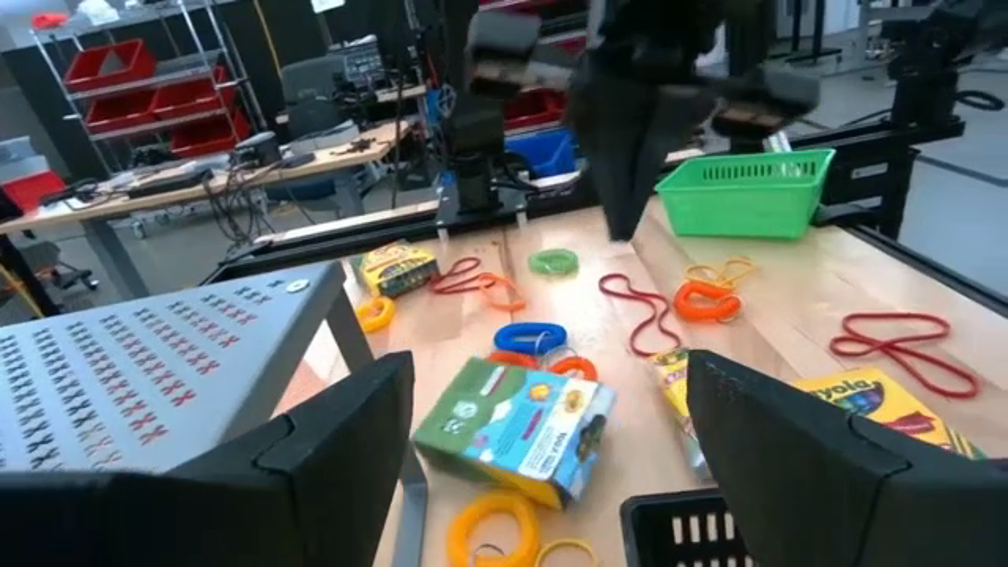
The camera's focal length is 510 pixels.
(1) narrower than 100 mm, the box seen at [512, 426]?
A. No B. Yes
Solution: B
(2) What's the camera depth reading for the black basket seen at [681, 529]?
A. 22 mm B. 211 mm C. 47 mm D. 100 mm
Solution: B
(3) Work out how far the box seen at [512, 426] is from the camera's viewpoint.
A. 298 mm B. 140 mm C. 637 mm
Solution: A
